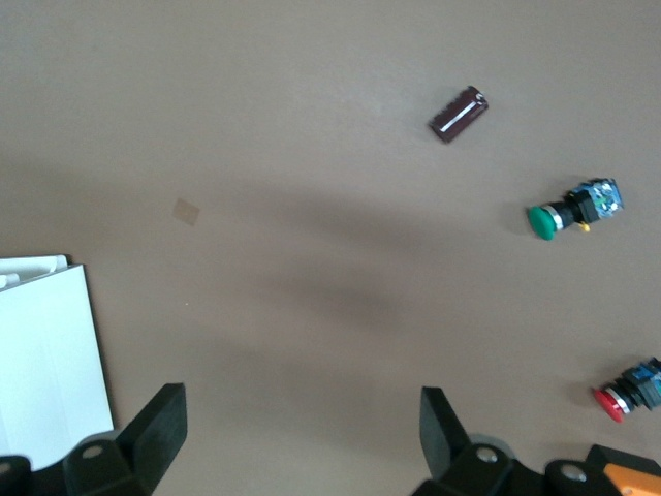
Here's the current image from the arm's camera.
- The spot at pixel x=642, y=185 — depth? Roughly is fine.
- about 41 centimeters
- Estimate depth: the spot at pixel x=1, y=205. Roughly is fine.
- about 49 centimeters
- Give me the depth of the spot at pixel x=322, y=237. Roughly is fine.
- about 46 centimeters
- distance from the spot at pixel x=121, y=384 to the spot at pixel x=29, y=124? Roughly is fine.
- about 34 centimeters
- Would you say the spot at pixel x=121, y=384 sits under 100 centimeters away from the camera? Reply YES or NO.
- YES
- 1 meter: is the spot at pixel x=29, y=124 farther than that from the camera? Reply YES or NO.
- NO
